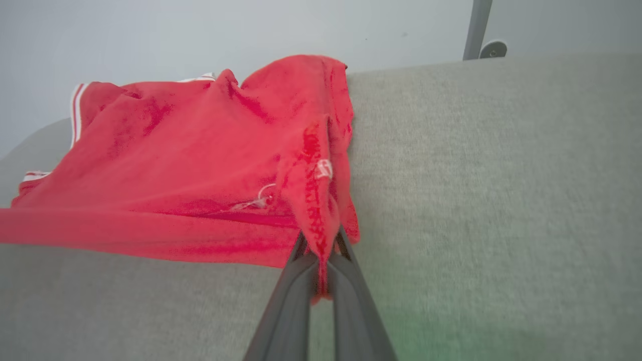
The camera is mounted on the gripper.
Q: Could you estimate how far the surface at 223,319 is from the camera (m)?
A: 0.152 meters.
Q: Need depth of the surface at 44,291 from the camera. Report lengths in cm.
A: 20.9 centimeters.
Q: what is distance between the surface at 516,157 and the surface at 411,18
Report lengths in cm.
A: 36.1 centimeters.
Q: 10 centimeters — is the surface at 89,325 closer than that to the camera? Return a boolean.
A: False
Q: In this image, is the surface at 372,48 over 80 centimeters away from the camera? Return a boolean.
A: False
